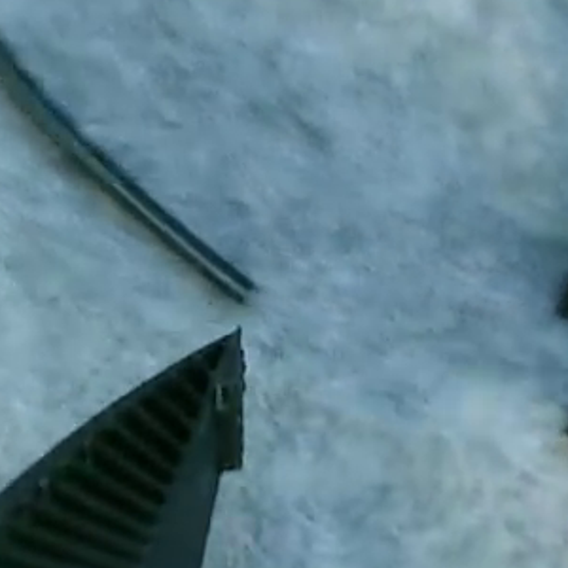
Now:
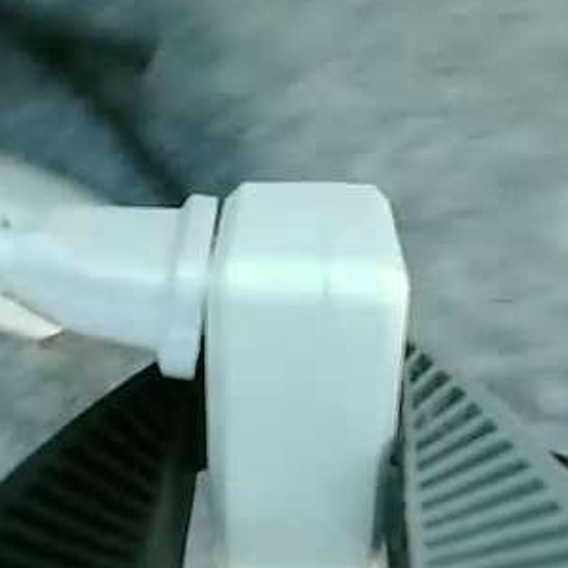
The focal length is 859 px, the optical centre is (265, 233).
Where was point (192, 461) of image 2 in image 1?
on the gripper
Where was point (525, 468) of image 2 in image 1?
on the gripper
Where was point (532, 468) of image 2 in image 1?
on the gripper
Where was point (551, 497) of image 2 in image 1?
on the gripper
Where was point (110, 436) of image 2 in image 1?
on the gripper
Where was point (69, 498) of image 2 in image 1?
on the gripper
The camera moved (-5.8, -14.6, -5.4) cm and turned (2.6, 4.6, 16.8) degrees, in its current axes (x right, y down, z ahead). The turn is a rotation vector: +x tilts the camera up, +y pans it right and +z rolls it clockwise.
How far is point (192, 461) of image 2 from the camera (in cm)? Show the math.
Match in image 1: it moves with the camera, so can't triangulate
Estimated depth ~ 11.4 cm
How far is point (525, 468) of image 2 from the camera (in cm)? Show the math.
Match in image 1: it moves with the camera, so can't triangulate
Estimated depth ~ 9.9 cm
